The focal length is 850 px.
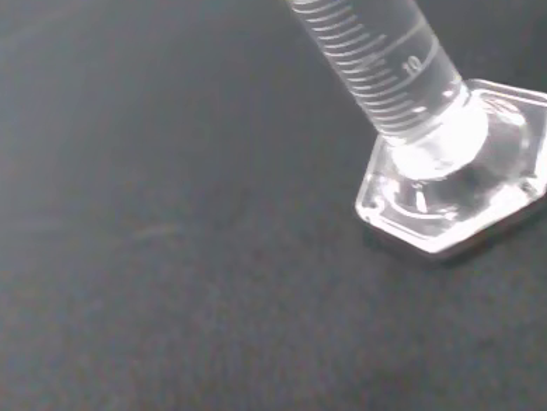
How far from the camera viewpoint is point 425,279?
8.80 inches

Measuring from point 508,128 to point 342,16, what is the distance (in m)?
0.063

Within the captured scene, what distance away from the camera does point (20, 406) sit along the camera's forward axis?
29.0 centimetres

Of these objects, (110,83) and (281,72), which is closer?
(281,72)

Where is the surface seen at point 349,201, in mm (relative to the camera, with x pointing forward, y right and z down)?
(262, 23, -1)

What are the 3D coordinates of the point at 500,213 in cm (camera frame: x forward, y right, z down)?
(21.8, 5.8, 0.2)

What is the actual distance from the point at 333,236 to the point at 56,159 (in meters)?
0.193

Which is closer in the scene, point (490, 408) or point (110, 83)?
point (490, 408)

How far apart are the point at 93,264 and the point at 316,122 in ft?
0.325

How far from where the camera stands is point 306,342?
23.3cm

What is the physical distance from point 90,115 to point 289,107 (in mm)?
136

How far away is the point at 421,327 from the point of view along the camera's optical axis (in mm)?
214

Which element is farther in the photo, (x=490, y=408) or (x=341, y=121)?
(x=341, y=121)

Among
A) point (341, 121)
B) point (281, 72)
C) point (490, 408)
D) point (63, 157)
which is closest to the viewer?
point (490, 408)

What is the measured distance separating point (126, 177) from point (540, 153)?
184mm

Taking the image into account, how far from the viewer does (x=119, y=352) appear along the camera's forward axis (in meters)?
0.278

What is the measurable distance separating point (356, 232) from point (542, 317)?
6.8cm

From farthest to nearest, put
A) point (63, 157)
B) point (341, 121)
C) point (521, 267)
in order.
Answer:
point (63, 157) > point (341, 121) > point (521, 267)

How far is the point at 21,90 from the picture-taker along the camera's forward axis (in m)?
0.496

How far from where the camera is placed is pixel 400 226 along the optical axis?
235 mm

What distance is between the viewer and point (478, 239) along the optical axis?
22.1cm

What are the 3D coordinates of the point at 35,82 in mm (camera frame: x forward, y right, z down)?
(491, -135, -71)

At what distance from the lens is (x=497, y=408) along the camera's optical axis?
188 millimetres
